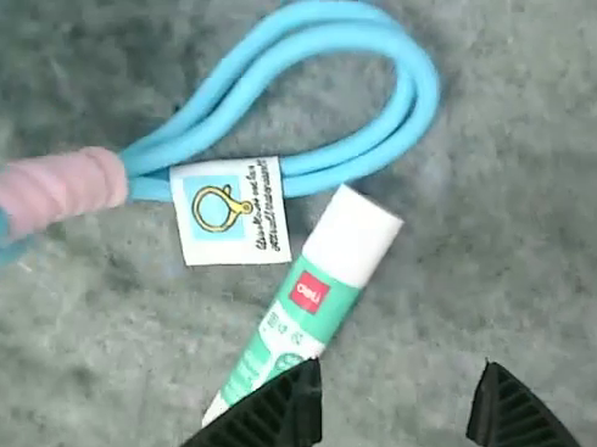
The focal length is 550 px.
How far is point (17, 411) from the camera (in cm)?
18.1
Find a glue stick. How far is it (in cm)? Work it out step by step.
Location: (300, 327)
Opposite edges: (271, 303), (331, 339)
Span in the image = sqrt((331 - 271)**2 + (339 - 303)**2) = 70 px
Actual span ~ 2.1 cm
Distance from the camera = focal length * actual span / span in the image = 550 * 2.1 / 70 = 16.5 cm
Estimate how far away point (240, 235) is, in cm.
16.4
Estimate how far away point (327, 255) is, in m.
0.15
